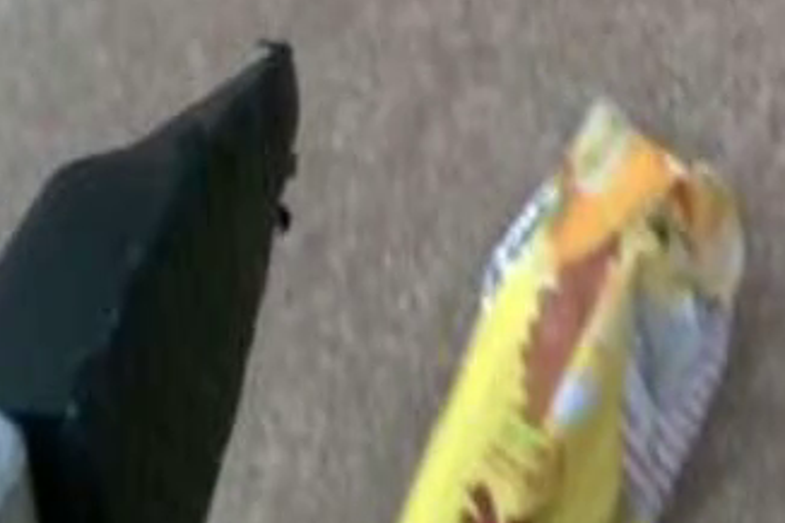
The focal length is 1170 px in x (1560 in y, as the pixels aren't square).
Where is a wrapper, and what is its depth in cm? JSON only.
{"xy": [571, 427], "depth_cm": 20.8}
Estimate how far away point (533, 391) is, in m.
0.239
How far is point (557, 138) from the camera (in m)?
0.281
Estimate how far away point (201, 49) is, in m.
0.351
